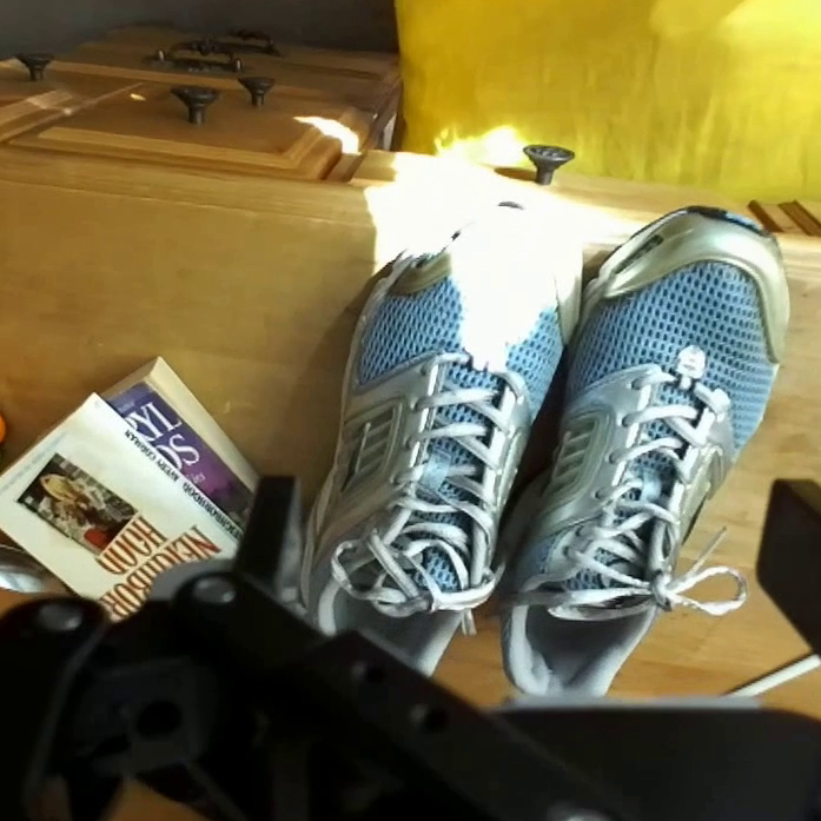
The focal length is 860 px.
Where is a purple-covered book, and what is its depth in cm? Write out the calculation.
Pixel: (156, 419)
Edge pixels: (170, 462), (215, 424)
Size in pixels = sqrt((215 - 170)**2 + (462 - 424)**2) = 59 px
True size ~ 3.3 cm
Distance from the camera = focal length * true size / size in pixels = 860 * 3.3 / 59 = 48.1 cm
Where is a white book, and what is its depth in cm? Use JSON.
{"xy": [93, 502], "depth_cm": 49.7}
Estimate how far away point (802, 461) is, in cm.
47.7
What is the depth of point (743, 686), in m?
0.556
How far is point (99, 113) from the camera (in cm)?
55.2
